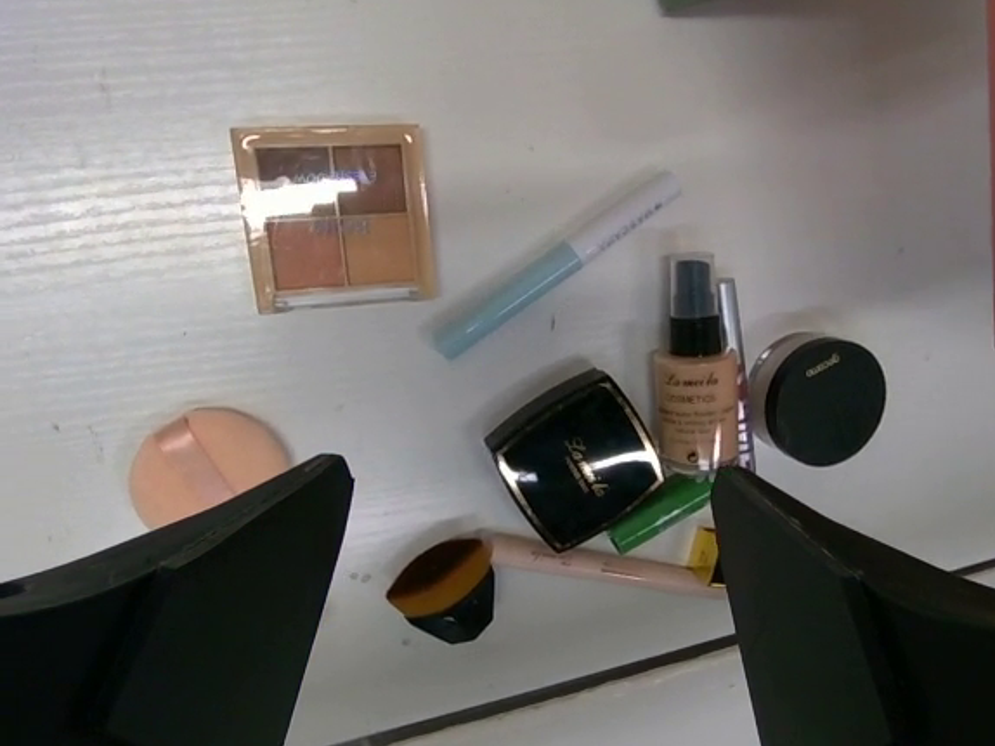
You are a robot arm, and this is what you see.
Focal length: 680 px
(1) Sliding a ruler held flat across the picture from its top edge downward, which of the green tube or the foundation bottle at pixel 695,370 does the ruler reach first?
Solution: the foundation bottle
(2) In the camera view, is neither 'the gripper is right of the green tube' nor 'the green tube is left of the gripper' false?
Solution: no
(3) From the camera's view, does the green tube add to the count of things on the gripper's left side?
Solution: no
